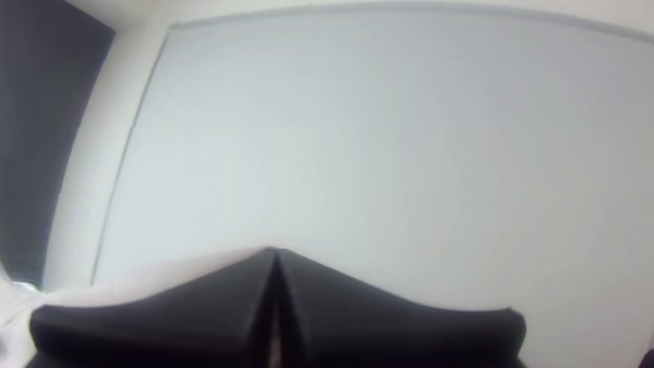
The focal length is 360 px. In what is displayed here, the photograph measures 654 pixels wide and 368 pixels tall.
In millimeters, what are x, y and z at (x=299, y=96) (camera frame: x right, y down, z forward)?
(-78, -253, 1009)

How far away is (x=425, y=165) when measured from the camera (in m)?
0.823

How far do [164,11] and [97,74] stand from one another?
562 millimetres

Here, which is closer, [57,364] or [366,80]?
[57,364]

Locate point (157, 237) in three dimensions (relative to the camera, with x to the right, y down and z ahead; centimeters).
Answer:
(-57.9, 19.1, 111.9)

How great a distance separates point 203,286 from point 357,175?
0.827 m

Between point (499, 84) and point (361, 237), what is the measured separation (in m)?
0.512

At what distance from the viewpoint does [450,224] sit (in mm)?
770

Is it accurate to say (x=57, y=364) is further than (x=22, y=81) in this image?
No

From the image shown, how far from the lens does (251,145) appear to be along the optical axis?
103.7 cm

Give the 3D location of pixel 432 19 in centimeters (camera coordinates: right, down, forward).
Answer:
(30.8, -45.2, 88.8)

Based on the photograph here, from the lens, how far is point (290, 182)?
0.956m

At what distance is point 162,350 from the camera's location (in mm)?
36

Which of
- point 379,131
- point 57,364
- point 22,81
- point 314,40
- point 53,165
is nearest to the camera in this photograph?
point 57,364

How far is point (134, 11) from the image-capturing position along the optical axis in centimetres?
141.7

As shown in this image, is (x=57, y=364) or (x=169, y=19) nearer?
(x=57, y=364)

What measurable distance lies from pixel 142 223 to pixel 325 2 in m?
1.012

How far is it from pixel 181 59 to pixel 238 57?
31.9cm

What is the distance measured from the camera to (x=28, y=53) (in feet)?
3.885

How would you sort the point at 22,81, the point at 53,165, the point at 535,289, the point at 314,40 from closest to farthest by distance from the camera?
the point at 535,289 → the point at 314,40 → the point at 22,81 → the point at 53,165

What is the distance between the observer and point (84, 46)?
1.467 meters

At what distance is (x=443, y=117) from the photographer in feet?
2.717

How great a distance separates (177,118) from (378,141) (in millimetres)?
764
